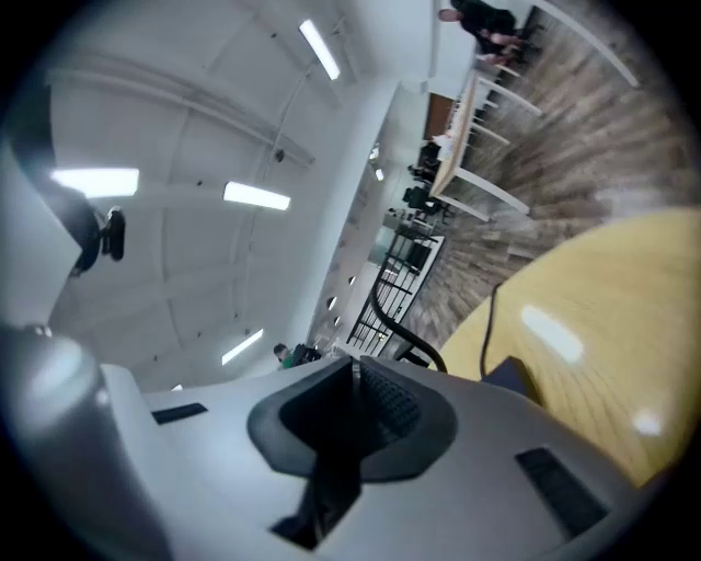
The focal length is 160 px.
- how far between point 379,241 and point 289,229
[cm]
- Roughly 272.9 centimeters
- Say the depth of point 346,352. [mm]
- Roughly 1039 millimeters
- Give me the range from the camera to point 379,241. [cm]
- Roughly 515.2 centimeters
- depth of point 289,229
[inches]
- Roughly 157.8 inches
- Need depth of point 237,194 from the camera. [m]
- Roughly 1.672 meters
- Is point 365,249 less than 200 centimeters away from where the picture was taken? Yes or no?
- No
